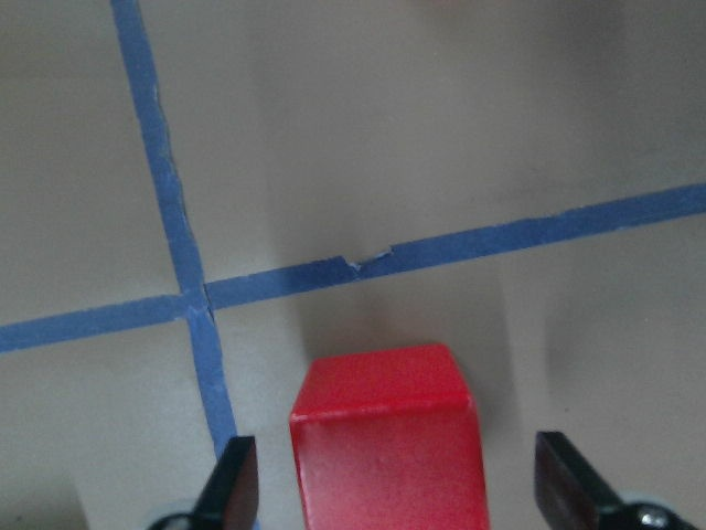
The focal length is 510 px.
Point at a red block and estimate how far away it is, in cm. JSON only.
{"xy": [386, 436], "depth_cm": 13.1}
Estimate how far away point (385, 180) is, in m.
0.172
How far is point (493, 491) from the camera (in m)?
0.131
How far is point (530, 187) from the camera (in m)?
0.170
